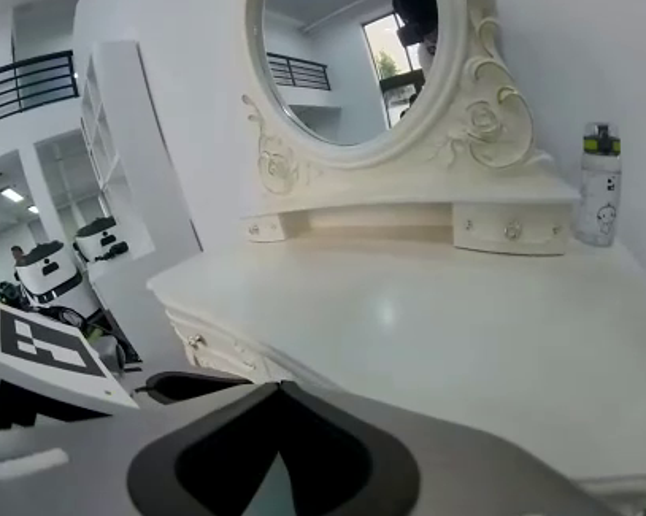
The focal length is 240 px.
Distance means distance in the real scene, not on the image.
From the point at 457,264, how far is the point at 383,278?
4.38 inches

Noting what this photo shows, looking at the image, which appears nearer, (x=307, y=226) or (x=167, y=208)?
(x=307, y=226)

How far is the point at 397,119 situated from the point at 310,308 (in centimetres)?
41.0

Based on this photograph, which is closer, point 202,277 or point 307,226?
point 202,277

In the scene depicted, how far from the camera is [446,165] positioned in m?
0.418

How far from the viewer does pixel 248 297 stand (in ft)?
1.211

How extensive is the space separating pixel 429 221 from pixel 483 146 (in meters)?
0.176

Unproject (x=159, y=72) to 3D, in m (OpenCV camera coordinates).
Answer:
(-0.718, -0.875, 0.788)

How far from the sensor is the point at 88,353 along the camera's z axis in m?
0.087

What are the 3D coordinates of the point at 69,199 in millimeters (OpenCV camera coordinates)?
(-4396, -1101, 2778)

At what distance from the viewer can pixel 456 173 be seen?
413 millimetres

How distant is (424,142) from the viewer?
420 mm

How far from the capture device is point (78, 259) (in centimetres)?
173.9

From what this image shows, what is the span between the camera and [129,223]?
4.427 ft

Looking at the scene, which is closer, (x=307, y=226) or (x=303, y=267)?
(x=303, y=267)

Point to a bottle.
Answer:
(602, 181)

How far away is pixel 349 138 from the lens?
1.737 ft

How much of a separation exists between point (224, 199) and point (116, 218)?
4.171 ft
